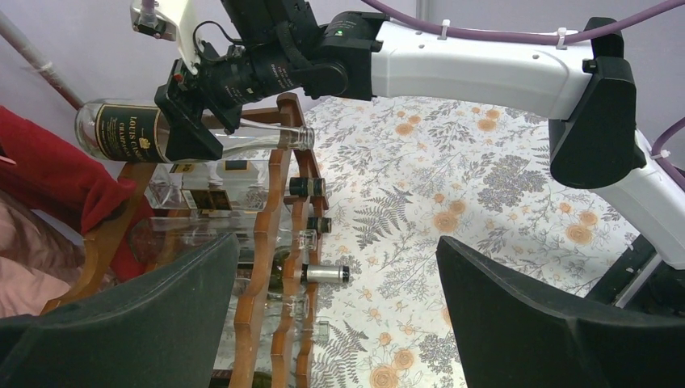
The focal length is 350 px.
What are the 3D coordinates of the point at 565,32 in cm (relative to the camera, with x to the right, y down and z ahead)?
(18.8, -14.0, 29.1)

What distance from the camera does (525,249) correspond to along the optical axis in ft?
1.924

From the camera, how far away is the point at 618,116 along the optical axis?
276 mm

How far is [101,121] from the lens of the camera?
0.430 metres

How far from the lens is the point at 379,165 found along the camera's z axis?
75.0 cm

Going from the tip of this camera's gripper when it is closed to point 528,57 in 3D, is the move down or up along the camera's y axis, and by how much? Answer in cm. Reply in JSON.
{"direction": "up", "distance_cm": 13.4}

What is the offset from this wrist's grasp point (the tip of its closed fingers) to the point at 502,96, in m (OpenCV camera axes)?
(0.145, -0.110, 0.163)

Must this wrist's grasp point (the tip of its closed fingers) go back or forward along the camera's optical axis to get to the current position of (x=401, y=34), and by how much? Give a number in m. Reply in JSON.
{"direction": "forward", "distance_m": 0.168}

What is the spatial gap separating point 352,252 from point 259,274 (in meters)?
0.294

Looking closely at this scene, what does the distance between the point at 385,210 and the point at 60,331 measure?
2.078 ft

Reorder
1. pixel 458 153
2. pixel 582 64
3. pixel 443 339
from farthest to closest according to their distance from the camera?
pixel 458 153
pixel 443 339
pixel 582 64

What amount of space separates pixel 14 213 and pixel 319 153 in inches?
20.67

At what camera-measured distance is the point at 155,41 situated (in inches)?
23.52

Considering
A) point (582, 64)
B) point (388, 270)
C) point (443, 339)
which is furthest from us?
point (388, 270)

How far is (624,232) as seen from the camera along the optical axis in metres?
0.578

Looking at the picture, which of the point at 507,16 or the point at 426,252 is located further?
the point at 507,16

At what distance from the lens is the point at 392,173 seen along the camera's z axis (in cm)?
73.0

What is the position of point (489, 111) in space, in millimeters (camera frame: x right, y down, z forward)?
(338, -199, 801)

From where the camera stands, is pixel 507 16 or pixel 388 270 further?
pixel 507 16

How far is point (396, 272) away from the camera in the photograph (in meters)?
0.594

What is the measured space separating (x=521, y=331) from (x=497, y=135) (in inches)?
29.59

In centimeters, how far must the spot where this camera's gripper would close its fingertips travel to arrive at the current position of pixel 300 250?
35.1

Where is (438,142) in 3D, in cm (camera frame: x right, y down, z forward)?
(20.7, -12.1, 76.6)

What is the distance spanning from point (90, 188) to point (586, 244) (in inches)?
27.82

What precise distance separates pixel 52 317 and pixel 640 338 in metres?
0.097

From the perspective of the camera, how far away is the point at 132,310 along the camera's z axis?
73 millimetres
